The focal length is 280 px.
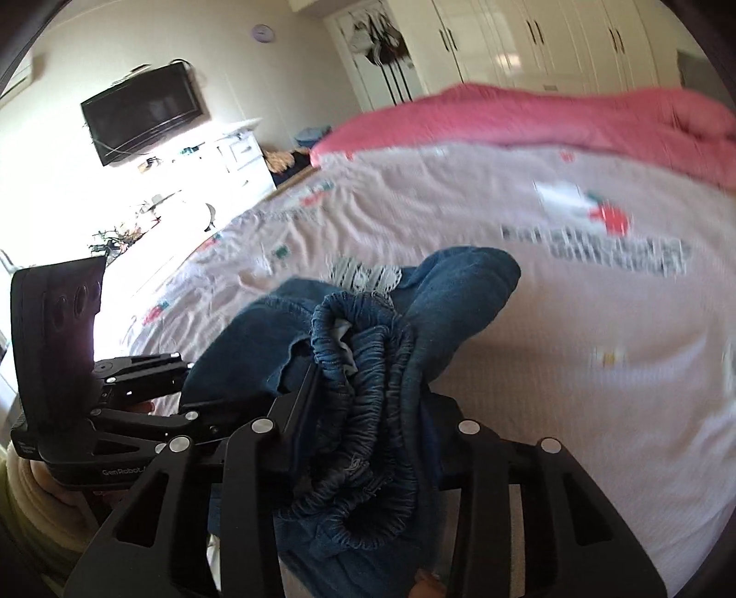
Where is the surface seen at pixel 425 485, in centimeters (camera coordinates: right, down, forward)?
(2.2, 6.6, 8.6)

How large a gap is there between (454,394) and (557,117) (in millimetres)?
652

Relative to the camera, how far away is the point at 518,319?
0.685 ft

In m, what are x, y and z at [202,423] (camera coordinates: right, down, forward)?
(-0.078, 0.058, 0.110)

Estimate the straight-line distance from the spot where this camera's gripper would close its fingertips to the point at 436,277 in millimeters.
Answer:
61

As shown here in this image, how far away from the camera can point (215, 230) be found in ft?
4.552

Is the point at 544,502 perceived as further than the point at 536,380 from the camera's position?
No

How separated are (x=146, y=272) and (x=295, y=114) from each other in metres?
1.947

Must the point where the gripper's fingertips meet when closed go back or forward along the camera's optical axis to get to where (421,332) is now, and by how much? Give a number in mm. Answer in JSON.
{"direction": "back", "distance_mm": 22}

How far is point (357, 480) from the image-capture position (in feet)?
0.267

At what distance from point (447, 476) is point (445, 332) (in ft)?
0.191

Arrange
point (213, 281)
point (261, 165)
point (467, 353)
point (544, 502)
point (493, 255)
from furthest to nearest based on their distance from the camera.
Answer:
point (261, 165), point (213, 281), point (467, 353), point (493, 255), point (544, 502)

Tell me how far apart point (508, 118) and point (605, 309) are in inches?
21.81

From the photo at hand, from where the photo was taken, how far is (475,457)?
6.2 cm

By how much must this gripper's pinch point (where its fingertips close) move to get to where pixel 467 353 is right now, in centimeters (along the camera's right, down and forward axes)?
(7.6, 0.1, 7.2)

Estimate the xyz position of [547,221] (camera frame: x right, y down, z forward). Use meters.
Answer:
(0.225, -0.100, 0.286)

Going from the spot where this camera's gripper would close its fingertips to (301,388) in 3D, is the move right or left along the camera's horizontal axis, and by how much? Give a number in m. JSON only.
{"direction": "left", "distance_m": 0.024}

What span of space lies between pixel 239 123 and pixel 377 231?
1568mm

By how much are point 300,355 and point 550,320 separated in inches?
7.59

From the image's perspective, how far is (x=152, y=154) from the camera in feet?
3.722

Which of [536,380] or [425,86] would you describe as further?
[425,86]

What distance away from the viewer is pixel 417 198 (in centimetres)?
43.5

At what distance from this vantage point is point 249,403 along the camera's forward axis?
12.8 centimetres

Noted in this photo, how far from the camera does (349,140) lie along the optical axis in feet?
2.674

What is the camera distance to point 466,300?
116 millimetres

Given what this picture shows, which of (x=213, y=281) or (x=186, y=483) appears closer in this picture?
(x=186, y=483)

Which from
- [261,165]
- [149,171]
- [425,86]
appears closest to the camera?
[149,171]
